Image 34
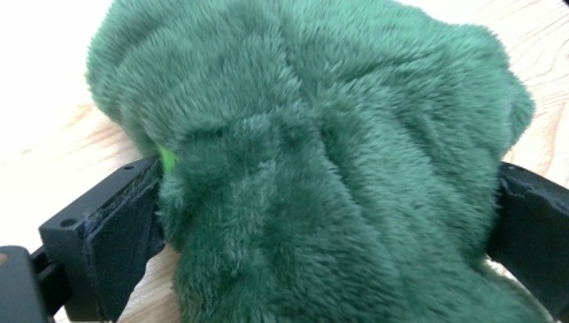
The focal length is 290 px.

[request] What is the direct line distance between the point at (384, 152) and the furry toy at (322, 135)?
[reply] 1.6 cm
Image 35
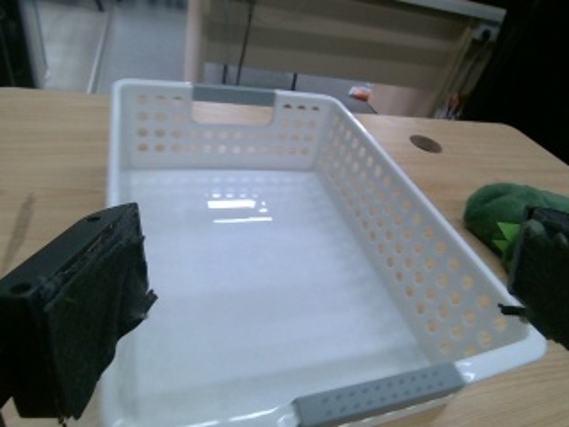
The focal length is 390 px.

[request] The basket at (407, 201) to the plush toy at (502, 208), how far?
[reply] 15.1 cm
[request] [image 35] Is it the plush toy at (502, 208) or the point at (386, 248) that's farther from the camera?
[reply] the plush toy at (502, 208)
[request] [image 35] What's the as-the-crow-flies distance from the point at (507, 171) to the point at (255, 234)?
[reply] 41.4 cm
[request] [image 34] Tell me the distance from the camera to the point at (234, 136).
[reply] 7.3 cm
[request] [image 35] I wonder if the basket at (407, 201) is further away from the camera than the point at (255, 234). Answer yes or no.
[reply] no
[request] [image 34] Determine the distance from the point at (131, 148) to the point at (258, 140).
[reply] 6.8 cm
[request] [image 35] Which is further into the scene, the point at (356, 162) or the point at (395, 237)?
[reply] the point at (356, 162)
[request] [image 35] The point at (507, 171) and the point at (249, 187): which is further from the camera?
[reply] the point at (507, 171)
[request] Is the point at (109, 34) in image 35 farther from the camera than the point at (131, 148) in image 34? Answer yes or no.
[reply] yes
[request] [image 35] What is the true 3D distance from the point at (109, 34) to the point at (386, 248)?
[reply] 285.3 cm
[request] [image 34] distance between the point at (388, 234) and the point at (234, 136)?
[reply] 4.3 cm
